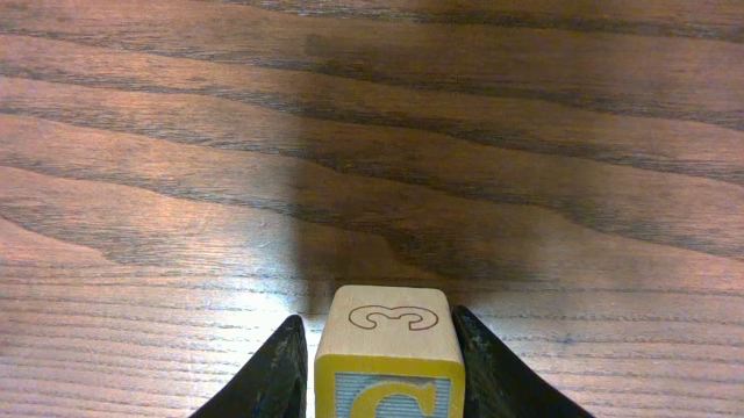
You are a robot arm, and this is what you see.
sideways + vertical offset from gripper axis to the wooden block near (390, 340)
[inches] Right: 0.2 in, up: 0.6 in
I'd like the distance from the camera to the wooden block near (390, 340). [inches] About 3.0 in
